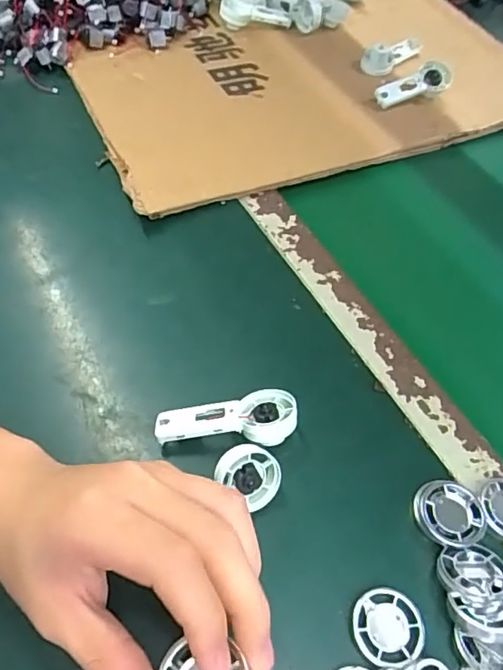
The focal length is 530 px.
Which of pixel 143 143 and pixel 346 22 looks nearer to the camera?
pixel 143 143

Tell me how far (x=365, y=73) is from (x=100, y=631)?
26.16 inches

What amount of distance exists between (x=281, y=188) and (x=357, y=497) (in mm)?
315

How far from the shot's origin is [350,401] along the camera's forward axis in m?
0.38

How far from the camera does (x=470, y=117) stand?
61.5cm

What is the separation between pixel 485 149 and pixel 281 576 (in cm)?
55.1

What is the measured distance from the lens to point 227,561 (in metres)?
0.20

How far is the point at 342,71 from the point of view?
0.66 metres

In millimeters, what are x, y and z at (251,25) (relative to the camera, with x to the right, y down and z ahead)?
(0, -405, 690)

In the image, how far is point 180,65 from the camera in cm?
64.3

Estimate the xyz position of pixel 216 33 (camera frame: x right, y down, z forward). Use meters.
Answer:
(-0.045, -0.389, 0.683)

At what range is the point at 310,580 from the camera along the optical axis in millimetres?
312

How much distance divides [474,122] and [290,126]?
21.9 centimetres

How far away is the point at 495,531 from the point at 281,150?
1.294ft

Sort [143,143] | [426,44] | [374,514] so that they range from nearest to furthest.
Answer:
[374,514], [143,143], [426,44]

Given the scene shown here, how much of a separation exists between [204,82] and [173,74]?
0.129 ft

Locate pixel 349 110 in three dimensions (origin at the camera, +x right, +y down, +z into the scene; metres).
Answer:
(0.109, -0.249, 0.587)

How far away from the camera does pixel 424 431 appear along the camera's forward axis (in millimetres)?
381

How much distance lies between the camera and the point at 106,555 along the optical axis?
0.648 ft

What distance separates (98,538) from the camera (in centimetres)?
19.8

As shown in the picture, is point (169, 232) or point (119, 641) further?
point (169, 232)

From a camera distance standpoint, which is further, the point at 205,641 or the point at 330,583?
the point at 330,583

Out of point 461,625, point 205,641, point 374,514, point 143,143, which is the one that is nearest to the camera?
point 205,641
